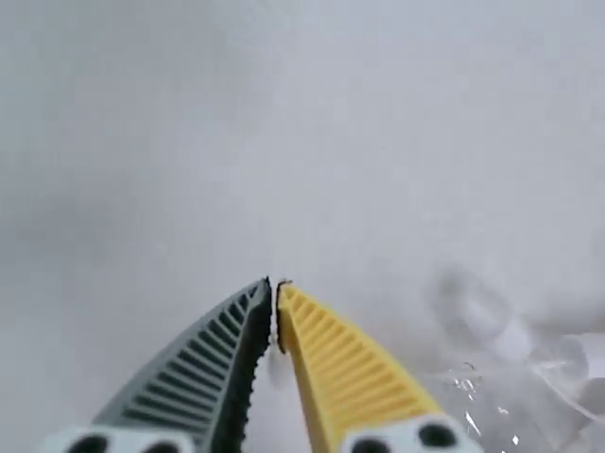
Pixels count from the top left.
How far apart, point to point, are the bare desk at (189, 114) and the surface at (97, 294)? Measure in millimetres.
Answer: I'd say 103 millimeters.
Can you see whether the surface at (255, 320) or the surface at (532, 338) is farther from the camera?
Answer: The surface at (532, 338) is further.
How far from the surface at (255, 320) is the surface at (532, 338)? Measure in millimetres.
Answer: It comes to 175 millimeters.
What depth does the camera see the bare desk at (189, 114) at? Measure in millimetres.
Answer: Its depth is about 209 millimeters.
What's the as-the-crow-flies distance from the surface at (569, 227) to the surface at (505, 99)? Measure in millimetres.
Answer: approx 73 millimeters
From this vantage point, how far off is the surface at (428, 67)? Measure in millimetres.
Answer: Roughly 206 millimeters from the viewpoint.
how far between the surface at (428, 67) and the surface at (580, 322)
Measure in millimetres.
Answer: Estimated: 153 millimeters.
